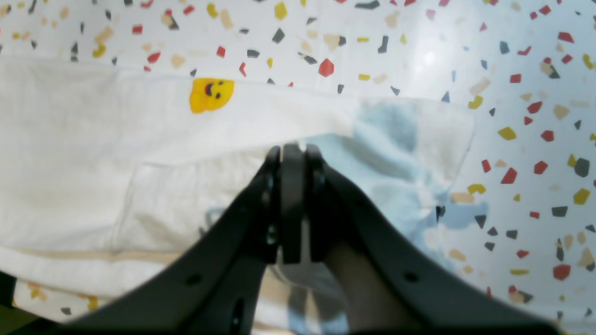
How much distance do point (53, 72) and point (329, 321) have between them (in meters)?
0.298

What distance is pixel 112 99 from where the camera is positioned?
0.225 metres

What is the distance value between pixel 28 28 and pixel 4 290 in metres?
0.222

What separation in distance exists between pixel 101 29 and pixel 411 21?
0.254 meters

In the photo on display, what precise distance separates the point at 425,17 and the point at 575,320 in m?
0.253

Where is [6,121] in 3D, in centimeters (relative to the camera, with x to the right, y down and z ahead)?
(-24.4, -3.8, 22.8)

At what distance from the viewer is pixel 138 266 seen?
0.689 ft

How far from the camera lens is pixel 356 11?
0.222 meters

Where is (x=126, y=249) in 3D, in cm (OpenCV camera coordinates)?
(-13.3, 6.4, 21.3)

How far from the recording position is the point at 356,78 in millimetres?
219

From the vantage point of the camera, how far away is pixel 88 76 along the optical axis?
0.227 metres

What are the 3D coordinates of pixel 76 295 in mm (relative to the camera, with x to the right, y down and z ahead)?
(-180, 104, 222)

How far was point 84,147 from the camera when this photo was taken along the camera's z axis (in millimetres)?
222

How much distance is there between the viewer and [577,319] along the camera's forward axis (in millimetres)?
194

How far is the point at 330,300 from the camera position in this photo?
0.198 m

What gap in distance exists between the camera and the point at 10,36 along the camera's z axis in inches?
9.20

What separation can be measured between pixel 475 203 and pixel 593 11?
0.581ft

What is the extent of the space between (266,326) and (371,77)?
0.206 metres
